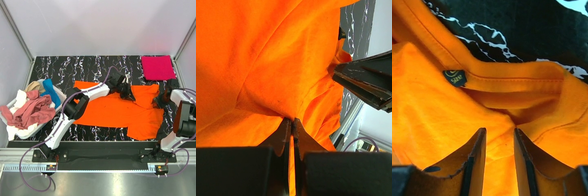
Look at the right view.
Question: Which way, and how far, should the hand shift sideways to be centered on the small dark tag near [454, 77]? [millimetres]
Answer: Estimate: 30 millimetres to the left.

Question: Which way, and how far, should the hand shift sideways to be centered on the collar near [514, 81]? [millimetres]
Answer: Estimate: 11 millimetres to the right.

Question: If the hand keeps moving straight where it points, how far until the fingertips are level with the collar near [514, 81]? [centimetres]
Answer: Close to 1.5 centimetres.

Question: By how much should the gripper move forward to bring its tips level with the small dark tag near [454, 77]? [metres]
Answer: 0.021 metres.

